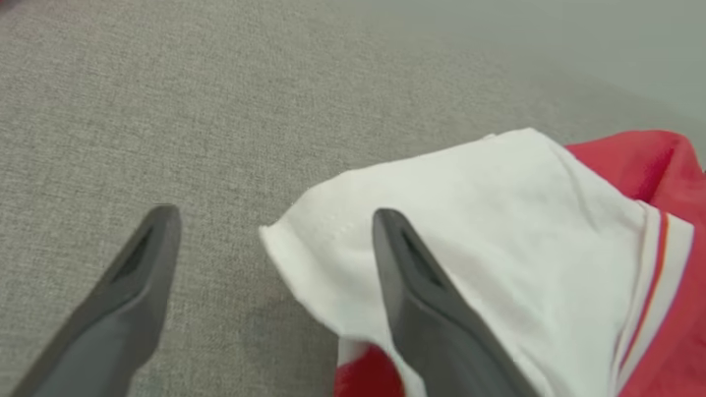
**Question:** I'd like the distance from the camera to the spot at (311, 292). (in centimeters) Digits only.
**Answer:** 12.5

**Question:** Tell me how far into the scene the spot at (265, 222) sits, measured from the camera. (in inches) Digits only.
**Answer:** 7.3

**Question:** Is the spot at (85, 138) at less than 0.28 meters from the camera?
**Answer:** Yes.

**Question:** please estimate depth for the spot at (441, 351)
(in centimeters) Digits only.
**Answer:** 7.9

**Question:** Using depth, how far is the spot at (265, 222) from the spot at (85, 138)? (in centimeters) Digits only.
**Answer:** 7.9

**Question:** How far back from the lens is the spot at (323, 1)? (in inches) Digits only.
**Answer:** 14.5

